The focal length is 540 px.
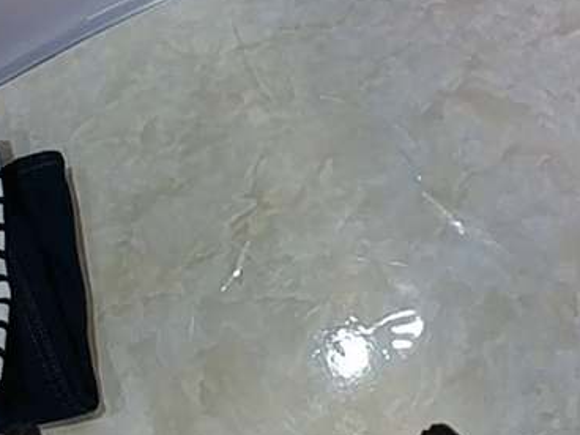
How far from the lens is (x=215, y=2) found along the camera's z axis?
0.412 meters

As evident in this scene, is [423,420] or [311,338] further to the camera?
[311,338]

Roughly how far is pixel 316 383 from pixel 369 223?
10.1 centimetres

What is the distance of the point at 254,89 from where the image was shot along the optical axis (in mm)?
375

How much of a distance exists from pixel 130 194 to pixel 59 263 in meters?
0.069

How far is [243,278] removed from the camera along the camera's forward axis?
1.069 ft

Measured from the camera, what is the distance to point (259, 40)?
0.391 metres

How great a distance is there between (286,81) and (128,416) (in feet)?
0.818

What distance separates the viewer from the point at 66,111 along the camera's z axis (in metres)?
0.394

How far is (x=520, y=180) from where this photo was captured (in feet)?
1.058

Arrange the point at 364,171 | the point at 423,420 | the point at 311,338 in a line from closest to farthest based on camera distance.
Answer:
the point at 423,420
the point at 311,338
the point at 364,171

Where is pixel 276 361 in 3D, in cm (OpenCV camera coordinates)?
(-0.7, 8.4, 30.4)

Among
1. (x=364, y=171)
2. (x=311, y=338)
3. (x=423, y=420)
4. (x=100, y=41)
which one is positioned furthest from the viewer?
(x=100, y=41)

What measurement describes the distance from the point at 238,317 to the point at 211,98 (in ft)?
0.523

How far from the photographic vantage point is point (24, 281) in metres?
0.300

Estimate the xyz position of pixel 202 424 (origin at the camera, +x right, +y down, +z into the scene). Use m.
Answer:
(-0.049, 0.122, 0.296)

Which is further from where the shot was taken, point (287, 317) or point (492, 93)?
point (492, 93)

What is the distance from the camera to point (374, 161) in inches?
13.46

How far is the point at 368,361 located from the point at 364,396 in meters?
0.020

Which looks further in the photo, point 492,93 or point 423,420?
point 492,93

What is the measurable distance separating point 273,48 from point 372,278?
0.614 ft

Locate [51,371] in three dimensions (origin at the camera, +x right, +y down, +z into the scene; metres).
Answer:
(-0.136, 0.091, 0.282)

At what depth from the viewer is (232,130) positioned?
36.4 cm
